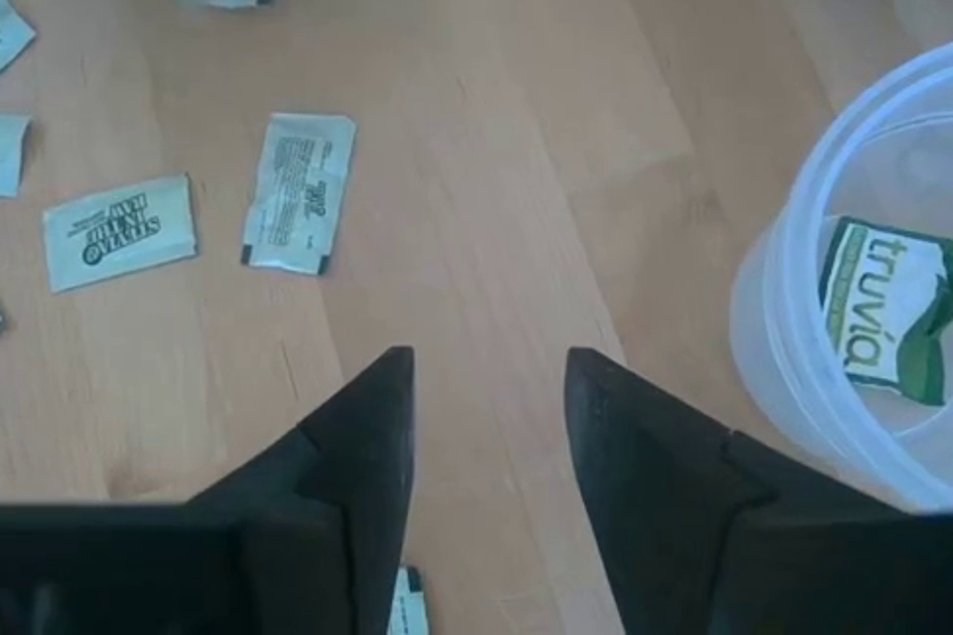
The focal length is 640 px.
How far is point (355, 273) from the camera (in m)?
0.231
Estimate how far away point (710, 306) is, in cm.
21.0
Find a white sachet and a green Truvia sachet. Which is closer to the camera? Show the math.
White sachet: pixel (116, 232), depth ≈ 24.8 cm
Green Truvia sachet: pixel (897, 281), depth ≈ 19.5 cm
Depths: 19.5 < 24.8
Closer: green Truvia sachet
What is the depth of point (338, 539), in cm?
6.0
